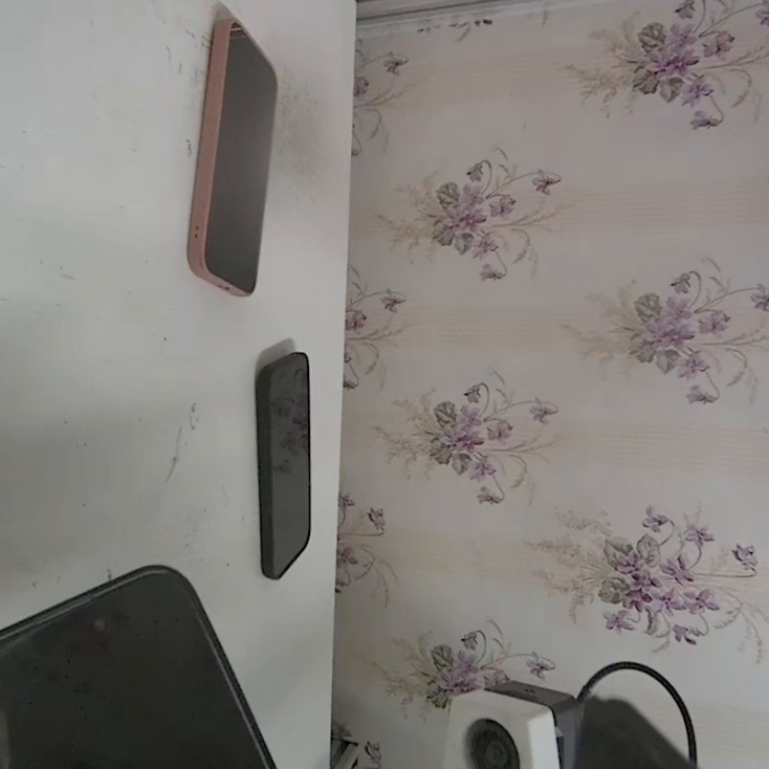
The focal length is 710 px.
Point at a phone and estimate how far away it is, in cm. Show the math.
Location: (239, 105)
Opposite edges: (220, 286), (247, 34)
Span in pixels = √((247 − 220)² + (286 − 34)²) = 253 px
Actual span ≈ 15.1 cm
Depth = focal length × actual span ÷ span in pixels = 710 × 15.1 ÷ 253 = 42.4 cm
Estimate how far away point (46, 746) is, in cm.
16.9
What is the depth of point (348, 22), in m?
0.66
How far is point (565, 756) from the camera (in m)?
0.25
